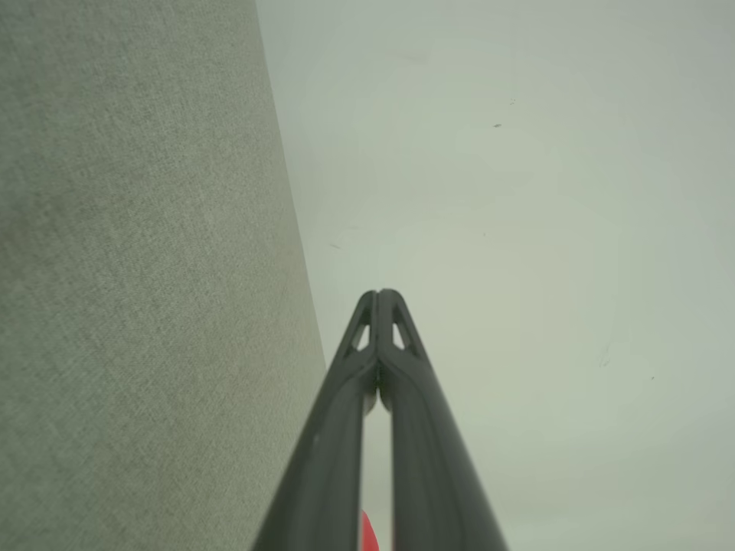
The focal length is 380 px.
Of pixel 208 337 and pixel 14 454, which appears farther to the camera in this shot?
pixel 208 337

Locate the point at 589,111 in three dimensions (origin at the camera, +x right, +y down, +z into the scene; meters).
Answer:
(0.297, -0.220, 0.490)

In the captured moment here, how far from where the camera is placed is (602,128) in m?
0.499

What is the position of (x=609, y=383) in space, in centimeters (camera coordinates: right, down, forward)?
(45.0, 19.9, 66.3)

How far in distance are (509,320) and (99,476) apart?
600 mm

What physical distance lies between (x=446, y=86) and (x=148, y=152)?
0.397m

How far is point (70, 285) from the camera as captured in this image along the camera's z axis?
152mm

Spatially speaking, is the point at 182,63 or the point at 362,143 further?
the point at 362,143

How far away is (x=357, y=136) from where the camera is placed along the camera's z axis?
51.1cm

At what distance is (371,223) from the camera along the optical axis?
1.865 feet

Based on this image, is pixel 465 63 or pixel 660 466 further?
pixel 660 466

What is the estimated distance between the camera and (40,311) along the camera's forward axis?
0.139 meters

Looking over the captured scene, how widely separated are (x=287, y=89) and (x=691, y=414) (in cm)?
93.6

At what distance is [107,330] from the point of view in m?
0.171

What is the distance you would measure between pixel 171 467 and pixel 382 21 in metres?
0.500

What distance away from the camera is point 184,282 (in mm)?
231

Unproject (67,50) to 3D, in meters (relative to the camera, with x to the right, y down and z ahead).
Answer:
(-0.126, -0.095, 0.154)

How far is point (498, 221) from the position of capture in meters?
0.562

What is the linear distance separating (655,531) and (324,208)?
1103 millimetres

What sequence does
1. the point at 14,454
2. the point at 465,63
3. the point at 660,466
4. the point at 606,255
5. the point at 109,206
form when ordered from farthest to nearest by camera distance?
1. the point at 660,466
2. the point at 606,255
3. the point at 465,63
4. the point at 109,206
5. the point at 14,454

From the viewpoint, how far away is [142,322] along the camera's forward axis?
0.634 feet

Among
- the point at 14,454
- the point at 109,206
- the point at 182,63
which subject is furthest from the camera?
the point at 182,63

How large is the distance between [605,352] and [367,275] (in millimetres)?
443
